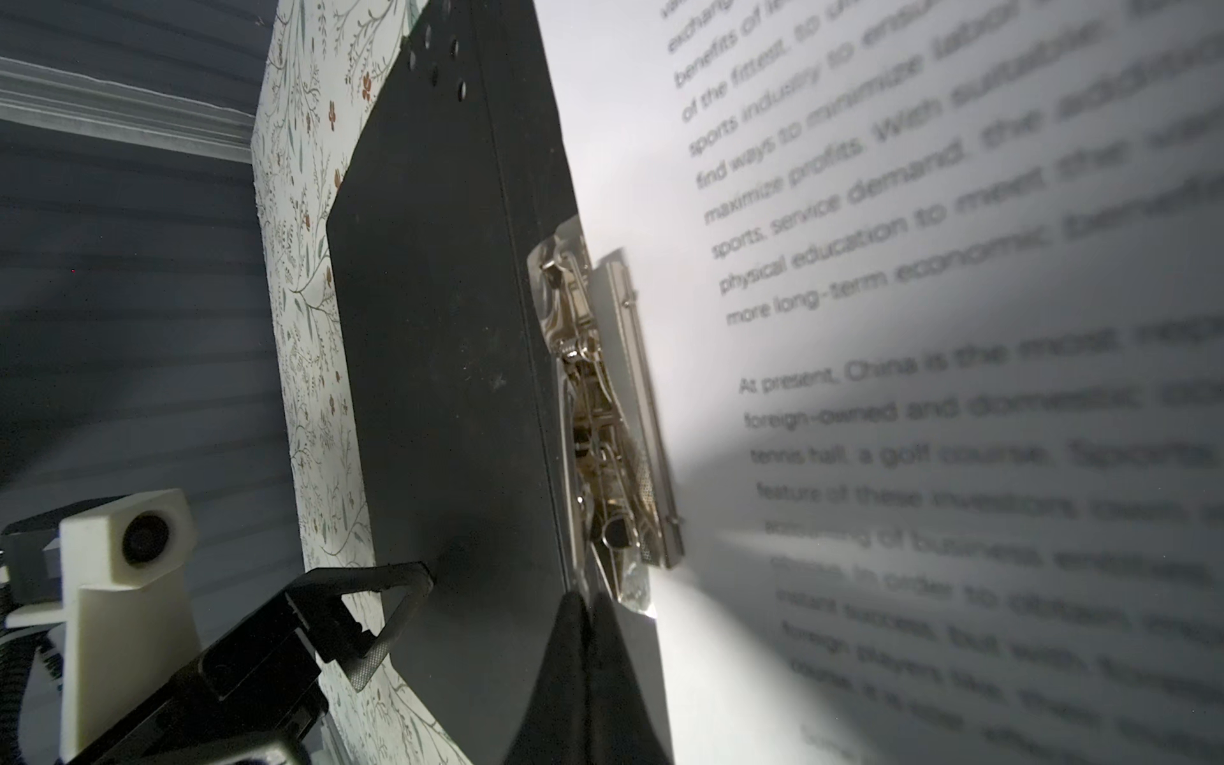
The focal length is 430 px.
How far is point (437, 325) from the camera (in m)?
0.19
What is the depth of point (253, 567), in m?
0.60
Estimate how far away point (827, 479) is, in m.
0.08
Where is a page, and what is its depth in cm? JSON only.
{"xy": [907, 197], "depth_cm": 6.4}
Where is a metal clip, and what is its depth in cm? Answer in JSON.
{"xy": [618, 484], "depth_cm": 10.7}
